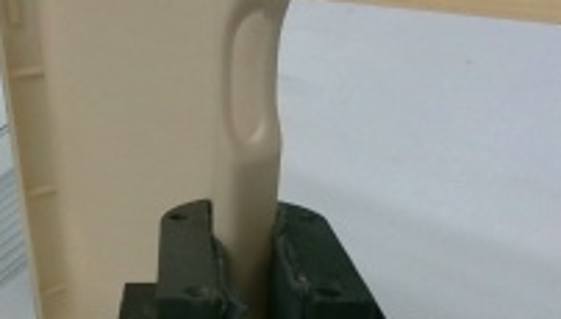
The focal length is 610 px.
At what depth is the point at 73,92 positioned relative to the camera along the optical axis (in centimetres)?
11.9

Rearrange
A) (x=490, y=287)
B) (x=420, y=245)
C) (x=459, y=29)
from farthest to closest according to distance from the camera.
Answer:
(x=459, y=29), (x=420, y=245), (x=490, y=287)

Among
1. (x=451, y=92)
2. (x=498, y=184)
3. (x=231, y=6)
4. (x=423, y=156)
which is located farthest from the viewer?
(x=451, y=92)

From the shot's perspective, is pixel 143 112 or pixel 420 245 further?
pixel 420 245

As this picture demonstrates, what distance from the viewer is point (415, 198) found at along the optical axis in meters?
0.290

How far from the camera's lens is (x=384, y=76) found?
1.239 feet

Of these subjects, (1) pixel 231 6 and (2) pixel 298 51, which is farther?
(2) pixel 298 51

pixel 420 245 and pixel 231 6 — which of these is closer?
pixel 231 6

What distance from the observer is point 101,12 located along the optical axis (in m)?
0.103

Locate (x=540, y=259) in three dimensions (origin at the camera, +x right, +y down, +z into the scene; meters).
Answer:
(0.100, 0.040, 0.249)

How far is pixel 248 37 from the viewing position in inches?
2.78

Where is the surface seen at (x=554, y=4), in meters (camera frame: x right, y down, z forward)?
(0.178, -0.102, 0.442)

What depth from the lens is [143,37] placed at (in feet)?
0.320

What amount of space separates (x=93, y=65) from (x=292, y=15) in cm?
37.7

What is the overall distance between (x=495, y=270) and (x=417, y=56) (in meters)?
0.174

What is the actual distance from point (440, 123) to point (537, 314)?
0.127 metres

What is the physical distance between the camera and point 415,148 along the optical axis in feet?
1.047

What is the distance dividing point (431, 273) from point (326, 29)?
23.7cm

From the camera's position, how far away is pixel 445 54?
383mm

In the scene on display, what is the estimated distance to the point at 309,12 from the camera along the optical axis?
471mm

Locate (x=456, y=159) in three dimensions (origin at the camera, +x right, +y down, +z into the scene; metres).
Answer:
(0.083, 0.001, 0.306)

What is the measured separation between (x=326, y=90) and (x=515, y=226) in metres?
0.152

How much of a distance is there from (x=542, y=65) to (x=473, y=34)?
0.053 metres
